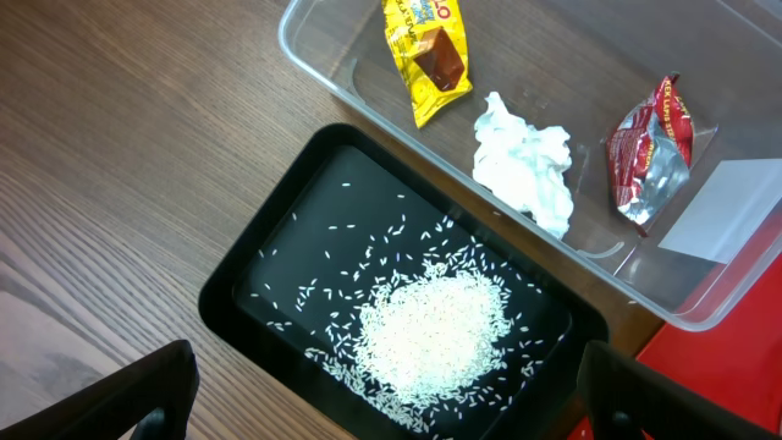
Q: Would you need to slide right to line up with the white tissue?
A: yes
Q: How far left or right should I steer the arm to line up with the black tray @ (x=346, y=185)? No need to be exact. Use a full sentence.
A: Taken left-right from the claw, the black tray is located 38 mm to the left.
Q: Would the gripper have to move left or right to meet the yellow wrapper @ (x=422, y=20)? Use a full sentence.
A: Compared with the jaws, the yellow wrapper @ (x=422, y=20) is off to the right.
